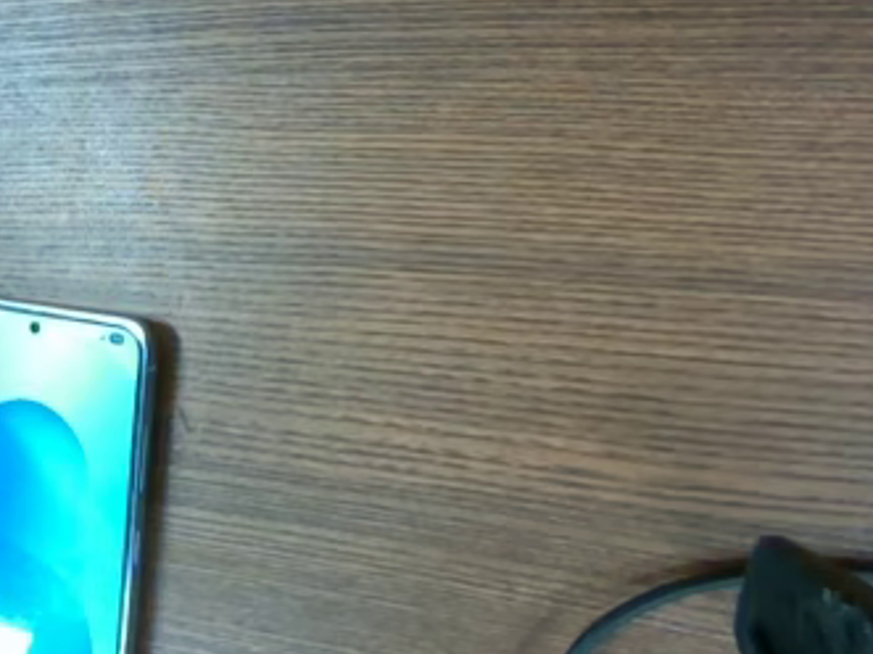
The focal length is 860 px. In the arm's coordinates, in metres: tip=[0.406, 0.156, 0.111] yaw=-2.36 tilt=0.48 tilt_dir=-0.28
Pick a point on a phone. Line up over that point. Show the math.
Phone: at (40, 367)
Spot straight below the gripper: (454, 398)
Offset right in the picture: about -0.112 m
Offset up in the picture: about 0.005 m
Picture right, in the arm's axes = (cos(yaw), sin(yaw)) = (cos(-2.36), sin(-2.36)) = (-0.710, -0.704)
Picture up, in the arm's axes = (-sin(yaw), cos(yaw)) = (0.704, -0.710)
Move = offset right * picture right + offset up * picture up = -0.112 * (-0.710, -0.704) + 0.005 * (0.704, -0.710) = (0.083, 0.075) m
Goal = tip + move = (0.406, 0.156) + (0.083, 0.075) = (0.489, 0.231) m
Distance to move = sqrt(0.083^2 + 0.075^2) = 0.112 m
Lined up before the move (within 0.02 m)? 0.112 >= 0.02, so no
